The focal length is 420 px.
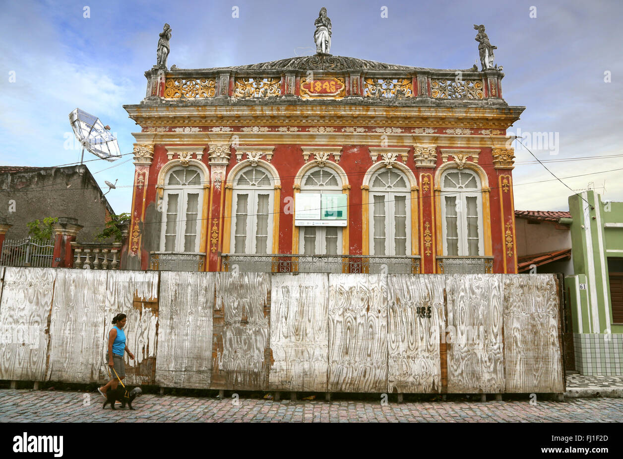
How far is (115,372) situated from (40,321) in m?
2.21

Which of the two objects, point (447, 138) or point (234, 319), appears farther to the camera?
point (447, 138)

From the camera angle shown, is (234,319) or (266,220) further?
(266,220)

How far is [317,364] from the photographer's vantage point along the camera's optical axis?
279 inches

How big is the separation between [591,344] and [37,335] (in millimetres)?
11778

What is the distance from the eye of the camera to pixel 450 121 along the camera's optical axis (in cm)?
1148

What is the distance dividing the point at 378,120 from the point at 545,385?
747 centimetres

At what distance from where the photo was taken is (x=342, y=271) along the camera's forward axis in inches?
421

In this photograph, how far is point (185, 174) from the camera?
11.7m

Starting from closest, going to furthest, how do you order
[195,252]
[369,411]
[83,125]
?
[369,411] < [195,252] < [83,125]

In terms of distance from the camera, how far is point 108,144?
13.8 metres

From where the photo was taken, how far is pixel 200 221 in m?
11.3

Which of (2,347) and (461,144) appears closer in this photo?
(2,347)

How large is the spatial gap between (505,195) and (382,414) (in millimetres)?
7339

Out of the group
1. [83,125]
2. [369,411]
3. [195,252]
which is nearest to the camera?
[369,411]

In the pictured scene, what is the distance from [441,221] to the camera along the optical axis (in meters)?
11.2

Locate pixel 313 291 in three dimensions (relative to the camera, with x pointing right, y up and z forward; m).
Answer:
(0.04, -1.10, 7.31)

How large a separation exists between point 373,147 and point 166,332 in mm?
7228

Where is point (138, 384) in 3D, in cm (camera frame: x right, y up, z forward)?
(-298, -266, 715)

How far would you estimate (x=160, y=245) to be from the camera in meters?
11.3

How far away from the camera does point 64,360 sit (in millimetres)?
7326

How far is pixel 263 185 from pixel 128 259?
4105mm

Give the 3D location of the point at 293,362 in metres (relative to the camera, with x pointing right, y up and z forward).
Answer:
(-0.31, -2.27, 7.10)
